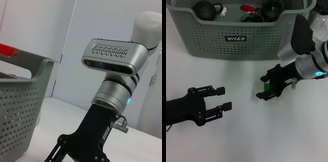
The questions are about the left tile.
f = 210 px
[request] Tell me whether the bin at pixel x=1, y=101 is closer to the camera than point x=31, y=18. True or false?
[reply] true
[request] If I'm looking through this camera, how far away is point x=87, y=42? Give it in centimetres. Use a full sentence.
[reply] In this image, the depth of point x=87, y=42 is roughly 89.3 centimetres.
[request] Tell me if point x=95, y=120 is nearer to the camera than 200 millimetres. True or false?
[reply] false
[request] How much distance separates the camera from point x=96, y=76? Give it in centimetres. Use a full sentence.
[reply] Seen from the camera, point x=96, y=76 lies at a depth of 89.0 centimetres.
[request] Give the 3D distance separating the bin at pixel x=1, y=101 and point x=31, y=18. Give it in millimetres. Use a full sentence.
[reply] In the real scene, the bin at pixel x=1, y=101 and point x=31, y=18 are separated by 458 millimetres, point to point.
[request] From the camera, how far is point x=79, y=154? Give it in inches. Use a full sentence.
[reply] The range from the camera to point x=79, y=154 is 11.6 inches.
